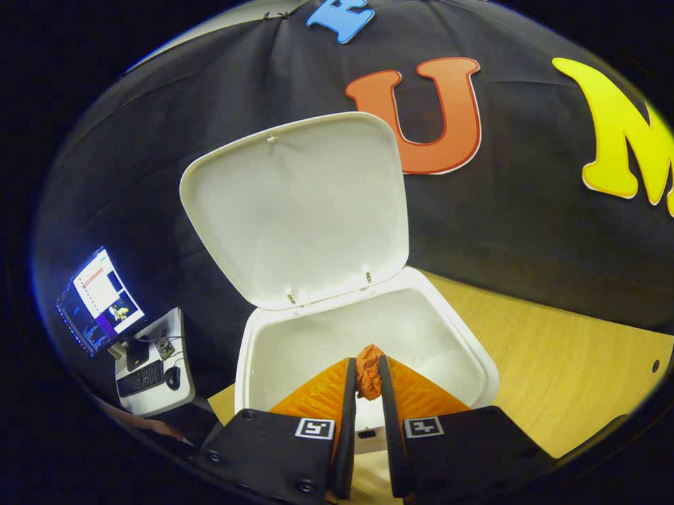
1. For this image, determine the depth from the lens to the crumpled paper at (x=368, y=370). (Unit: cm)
11.8 centimeters.
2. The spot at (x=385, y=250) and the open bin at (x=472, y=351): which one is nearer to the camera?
The open bin at (x=472, y=351).
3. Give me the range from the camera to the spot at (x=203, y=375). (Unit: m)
0.784 meters.
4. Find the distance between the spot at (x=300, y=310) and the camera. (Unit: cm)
23.2 centimeters.
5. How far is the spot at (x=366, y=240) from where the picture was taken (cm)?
22.3 centimeters.
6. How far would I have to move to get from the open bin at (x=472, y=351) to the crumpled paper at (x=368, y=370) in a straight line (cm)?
9.2 centimeters.
